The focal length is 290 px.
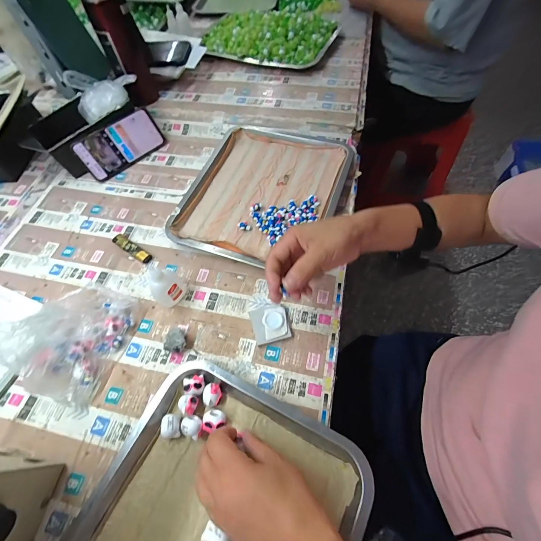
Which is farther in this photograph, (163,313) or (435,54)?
(435,54)

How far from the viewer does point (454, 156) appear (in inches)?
45.09

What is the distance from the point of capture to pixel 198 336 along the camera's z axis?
0.409m

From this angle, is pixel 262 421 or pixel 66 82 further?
pixel 66 82

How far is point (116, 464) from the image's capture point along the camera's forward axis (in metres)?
0.325

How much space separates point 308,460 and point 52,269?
1.581 ft

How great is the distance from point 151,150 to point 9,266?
12.97 inches

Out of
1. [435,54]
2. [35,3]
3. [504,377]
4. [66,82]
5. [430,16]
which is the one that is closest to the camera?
[504,377]

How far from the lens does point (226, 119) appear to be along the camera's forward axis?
60.6cm

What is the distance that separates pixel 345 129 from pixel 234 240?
316 millimetres

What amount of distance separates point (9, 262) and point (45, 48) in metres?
0.382

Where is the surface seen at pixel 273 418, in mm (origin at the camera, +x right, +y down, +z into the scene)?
(3, 177, 344)

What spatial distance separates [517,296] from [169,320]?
127.1 cm

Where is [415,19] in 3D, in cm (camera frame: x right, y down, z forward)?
(33.8, -58.6, 67.4)

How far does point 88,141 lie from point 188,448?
54.8 cm

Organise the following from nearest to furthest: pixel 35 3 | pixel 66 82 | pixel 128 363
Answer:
pixel 128 363 → pixel 35 3 → pixel 66 82

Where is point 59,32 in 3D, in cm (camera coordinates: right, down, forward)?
(-38.6, -43.7, 52.8)

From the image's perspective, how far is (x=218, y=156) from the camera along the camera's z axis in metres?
0.577

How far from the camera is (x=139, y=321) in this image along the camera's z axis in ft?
1.384

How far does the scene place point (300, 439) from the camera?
0.335m

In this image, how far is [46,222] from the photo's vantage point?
524 mm

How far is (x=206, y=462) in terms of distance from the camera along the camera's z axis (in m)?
0.274

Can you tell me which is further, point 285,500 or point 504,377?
point 504,377
